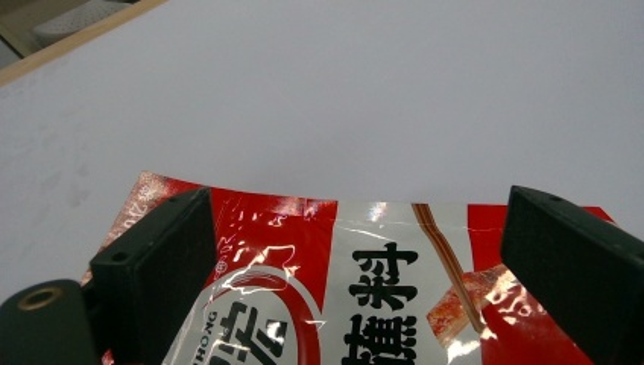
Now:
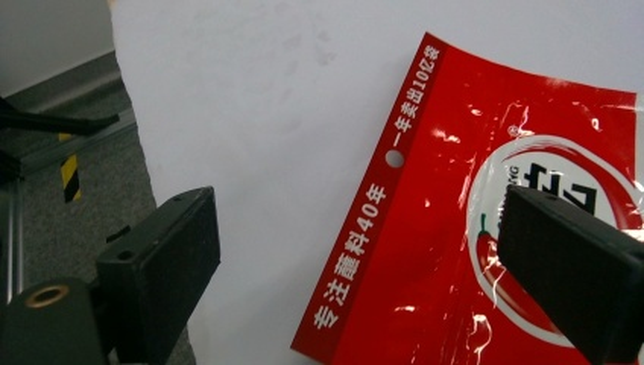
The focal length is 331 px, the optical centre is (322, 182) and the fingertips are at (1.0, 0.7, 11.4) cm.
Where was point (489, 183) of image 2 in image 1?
[185, 339]
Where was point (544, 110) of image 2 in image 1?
[252, 234]
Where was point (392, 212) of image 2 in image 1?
out of view
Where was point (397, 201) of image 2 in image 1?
out of view
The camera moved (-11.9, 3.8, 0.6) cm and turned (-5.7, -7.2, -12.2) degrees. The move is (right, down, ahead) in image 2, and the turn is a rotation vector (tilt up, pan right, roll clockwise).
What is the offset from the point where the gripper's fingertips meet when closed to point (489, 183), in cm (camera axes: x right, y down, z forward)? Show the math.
In image 1: (185, 339)
Lens distortion: small
With the camera's turn undone = (185, 339) rotated by (5.7, 7.2, 12.2) degrees = (211, 269)
Parallax in x = 211 − 489 = -278 px
Pixels from centre = 211 − 322 = -111 px
Depth = (focal length × move right − pixels from centre × move ahead) ÷ parallax = (331 × (-11.9) − (-111) × 0.6) ÷ (-278) = (-3938.9 − (-66.6)) ÷ (-278) = -3872.3 ÷ (-278) = 13.9 cm
Right of the camera = (x − centre x) × depth ÷ focal length = (489 − 322) × 13.9 ÷ 331 = 7.0 cm
Down from the camera = (y − centre y) × depth ÷ focal length = (183 − 182) × 13.9 ÷ 331 = 0.0 cm
From the fingertips = (right, down, depth) − fingertips = (7.0, 0.0, 13.9) − (1.0, 0.7, 11.4) = (6.0, -0.7, 2.5) cm
Between the fingers? no
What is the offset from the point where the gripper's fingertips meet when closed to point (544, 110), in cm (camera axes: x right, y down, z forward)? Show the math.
In image 1: (252, 234)
Lens distortion: small
With the camera's turn undone = (252, 234) rotated by (5.7, 7.2, 12.2) degrees = (289, 189)
Parallax in x = 289 − 544 = -255 px
Pixels from centre = 289 − 322 = -33 px
Depth = (focal length × move right − pixels from centre × move ahead) ÷ parallax = (331 × (-11.9) − (-33) × 0.6) ÷ (-255) = (-3938.9 − (-19.8)) ÷ (-255) = -3919.1 ÷ (-255) = 15.4 cm
Right of the camera ≈ 10.5 cm
Down from the camera ≈ -3.4 cm
From the fingertips = (right, down, depth) − fingertips = (10.5, -3.4, 15.4) − (1.0, 0.7, 11.4) = (9.5, -4.1, 4.0) cm
Between the fingers? no
